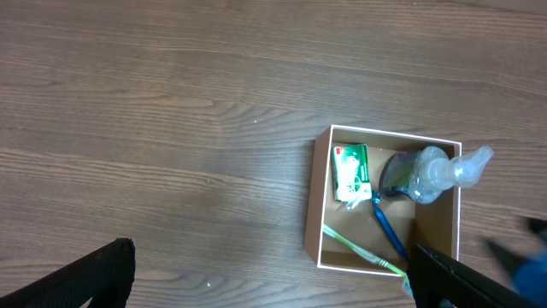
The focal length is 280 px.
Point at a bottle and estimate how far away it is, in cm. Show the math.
Position in the image: (420, 174)
Edges: (436, 147), (436, 198)
Size in pixels = 198 − 147 = 51 px
Real size ≈ 6.9 cm
Distance from the camera = focal length × real size ÷ size in pixels = 280 × 6.9 ÷ 51 = 37.9 cm
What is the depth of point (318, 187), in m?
0.404
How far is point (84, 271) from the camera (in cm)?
7.0
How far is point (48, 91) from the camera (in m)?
0.456
